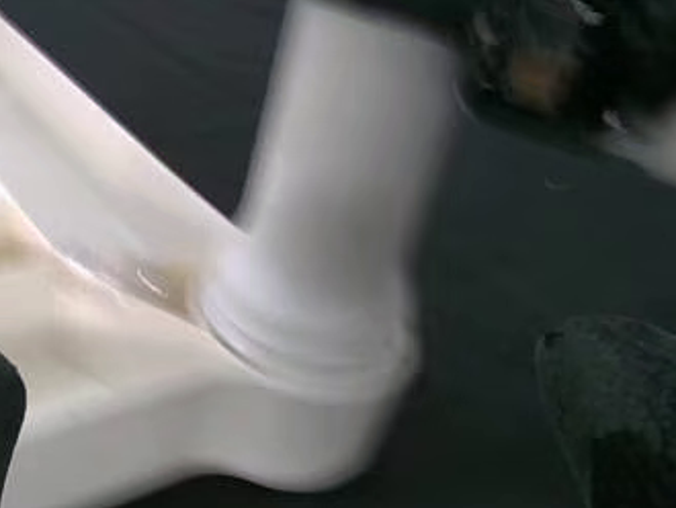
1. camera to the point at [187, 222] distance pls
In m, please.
around 0.231 m
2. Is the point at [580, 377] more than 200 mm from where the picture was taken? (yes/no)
no
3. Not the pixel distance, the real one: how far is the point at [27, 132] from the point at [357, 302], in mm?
around 157 mm
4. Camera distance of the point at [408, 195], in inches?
around 7.6 in
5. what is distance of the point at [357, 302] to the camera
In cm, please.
around 20.5 cm
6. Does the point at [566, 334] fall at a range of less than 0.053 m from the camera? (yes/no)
no
